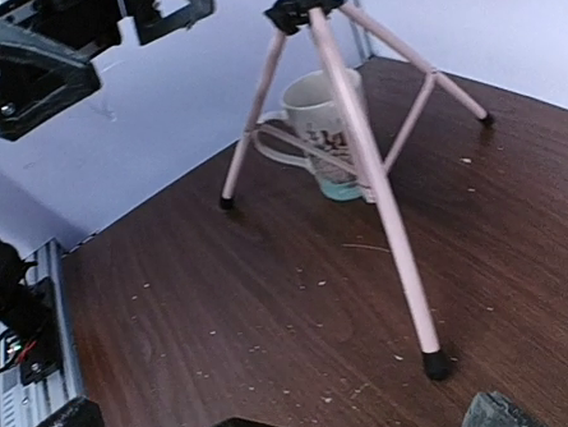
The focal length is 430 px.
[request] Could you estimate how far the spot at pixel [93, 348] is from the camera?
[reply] ~48.1 centimetres
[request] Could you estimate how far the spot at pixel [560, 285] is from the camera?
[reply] ~33.5 centimetres
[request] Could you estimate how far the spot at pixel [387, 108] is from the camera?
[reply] ~65.2 centimetres
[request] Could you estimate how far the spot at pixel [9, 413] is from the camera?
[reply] ~43.3 centimetres
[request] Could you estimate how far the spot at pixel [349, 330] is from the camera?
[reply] ~39.0 centimetres
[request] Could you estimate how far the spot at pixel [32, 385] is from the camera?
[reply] ~45.7 centimetres
